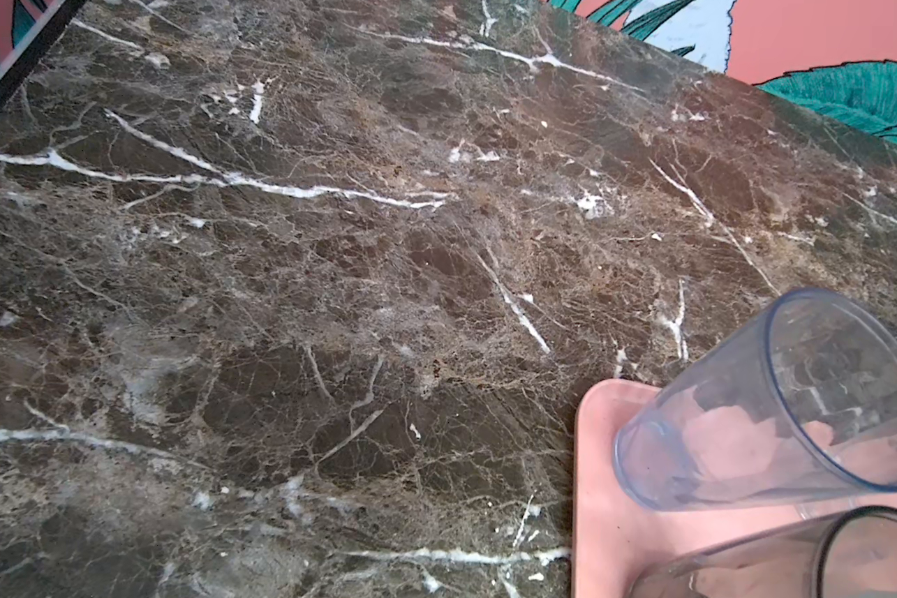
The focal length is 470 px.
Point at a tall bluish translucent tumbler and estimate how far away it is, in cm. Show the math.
Pixel: (730, 425)
Edge pixels: (762, 312), (780, 502)
Size in the image = √((780 - 762)² + (502 - 312)²) = 191 px
True size ≈ 7.7 cm
Depth = focal length × true size / size in the image = 470 × 7.7 / 191 = 18.9 cm
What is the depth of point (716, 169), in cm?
46.0
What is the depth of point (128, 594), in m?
0.219
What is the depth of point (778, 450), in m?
0.185
